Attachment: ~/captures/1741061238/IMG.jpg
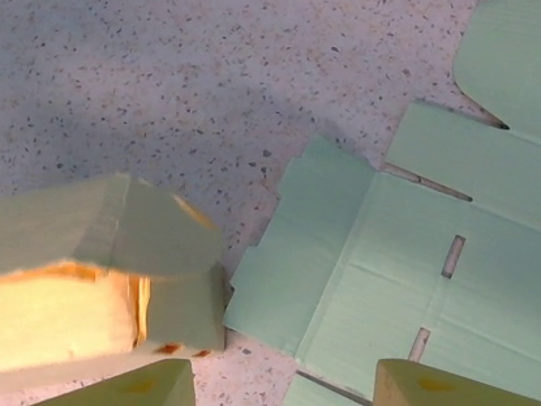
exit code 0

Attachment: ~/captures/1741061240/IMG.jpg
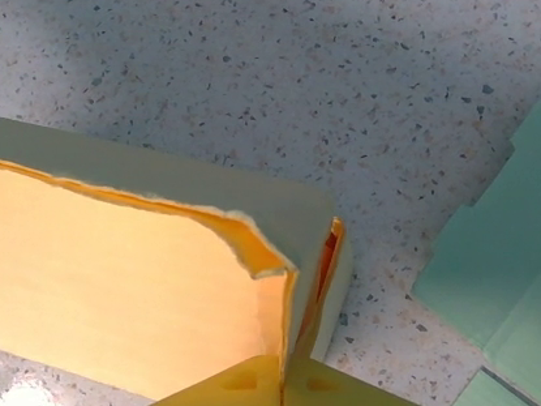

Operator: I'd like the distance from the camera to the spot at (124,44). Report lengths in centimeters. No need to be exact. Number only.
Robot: 24
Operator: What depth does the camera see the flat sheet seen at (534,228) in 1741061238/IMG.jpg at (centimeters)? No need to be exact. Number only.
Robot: 23
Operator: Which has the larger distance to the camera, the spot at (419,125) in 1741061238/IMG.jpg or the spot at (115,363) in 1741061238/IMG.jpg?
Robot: spot at (419,125) in 1741061238/IMG.jpg
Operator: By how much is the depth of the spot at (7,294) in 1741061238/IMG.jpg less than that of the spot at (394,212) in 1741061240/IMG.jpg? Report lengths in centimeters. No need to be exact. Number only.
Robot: 6
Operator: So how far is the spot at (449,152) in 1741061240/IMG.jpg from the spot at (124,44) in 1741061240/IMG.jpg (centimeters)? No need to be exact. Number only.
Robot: 15
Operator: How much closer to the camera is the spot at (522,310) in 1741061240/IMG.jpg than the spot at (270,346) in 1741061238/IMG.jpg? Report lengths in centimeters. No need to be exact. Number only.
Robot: 5
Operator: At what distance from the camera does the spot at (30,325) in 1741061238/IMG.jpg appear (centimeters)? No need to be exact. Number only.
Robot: 14
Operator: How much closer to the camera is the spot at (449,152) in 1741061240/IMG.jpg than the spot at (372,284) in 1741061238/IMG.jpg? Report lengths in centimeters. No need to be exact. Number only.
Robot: 3
